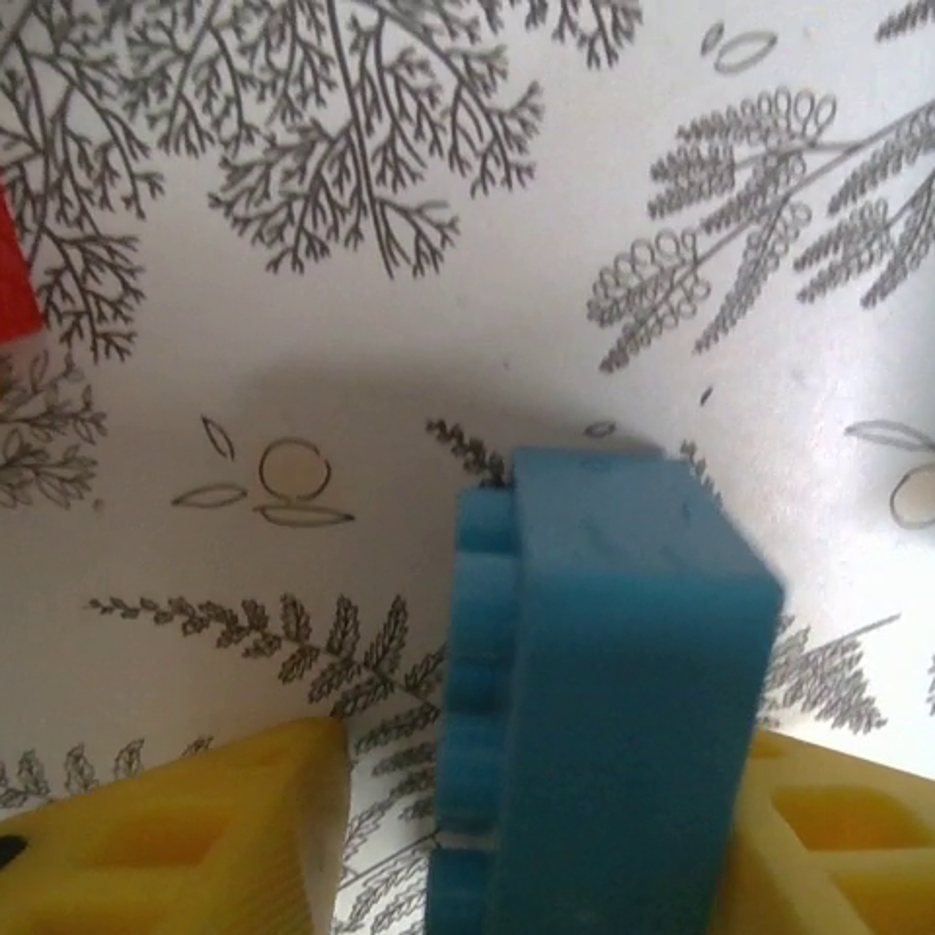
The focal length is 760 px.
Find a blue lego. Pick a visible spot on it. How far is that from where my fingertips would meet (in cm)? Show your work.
Where the fingertips would meet: at (504, 746), depth ≈ 9.4 cm
Blue lego: at (610, 723), depth ≈ 5.9 cm
Ahead = object depth − fingertip depth = 5.9 − 9.4 = -3.5 cm
Right of the fingertips ≈ 0.8 cm
Down from the fingertips ≈ -1.5 cm
Distance = √(ahead² + right² + down²) = √((-3.5)² + 0.8² + (-1.5)²) = 3.9 cm
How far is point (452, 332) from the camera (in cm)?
7.9
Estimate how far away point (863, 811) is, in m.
0.07
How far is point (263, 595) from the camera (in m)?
0.09
